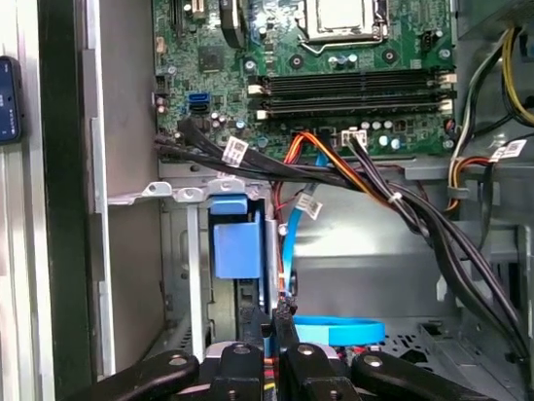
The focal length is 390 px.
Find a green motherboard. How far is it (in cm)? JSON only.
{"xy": [377, 87], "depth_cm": 30.4}
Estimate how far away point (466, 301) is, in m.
0.21
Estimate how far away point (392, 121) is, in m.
0.31
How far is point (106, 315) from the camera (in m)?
0.18
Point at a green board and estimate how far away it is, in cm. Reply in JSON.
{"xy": [195, 62], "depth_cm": 32.6}
